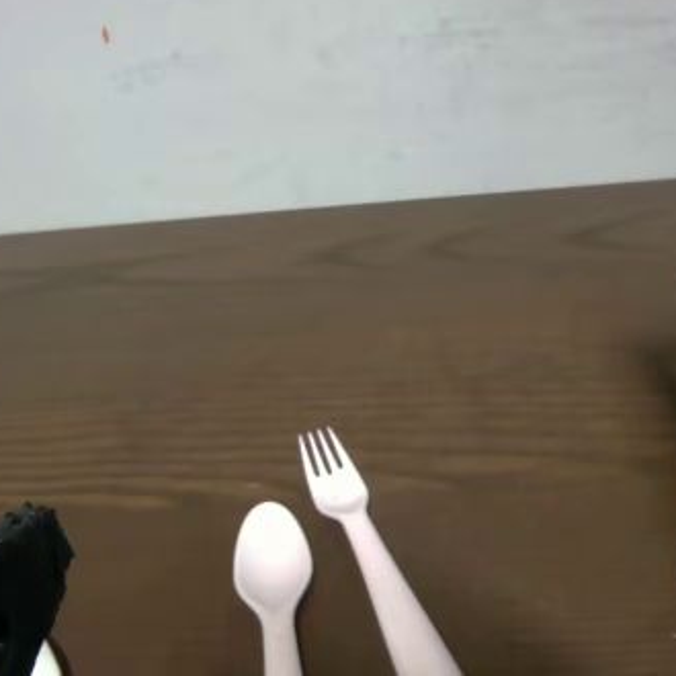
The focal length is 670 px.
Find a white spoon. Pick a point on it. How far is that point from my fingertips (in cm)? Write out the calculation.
Where the fingertips would meet: at (361, 543), depth ≈ 9.5 cm
White spoon: at (273, 560), depth ≈ 28.2 cm
Forward = object depth - fingertip depth = 28.2 - 9.5 = 18.7 cm
Right of the fingertips ≈ -3.9 cm
Down from the fingertips ≈ 7.3 cm
Distance = √(forward² + right² + down²) = √(18.7² + (-3.9)² + 7.3²) = 20.4 cm
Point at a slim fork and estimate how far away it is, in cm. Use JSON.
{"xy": [347, 492], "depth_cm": 31.5}
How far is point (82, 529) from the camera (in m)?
0.315
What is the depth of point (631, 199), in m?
0.578
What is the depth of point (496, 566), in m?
0.280
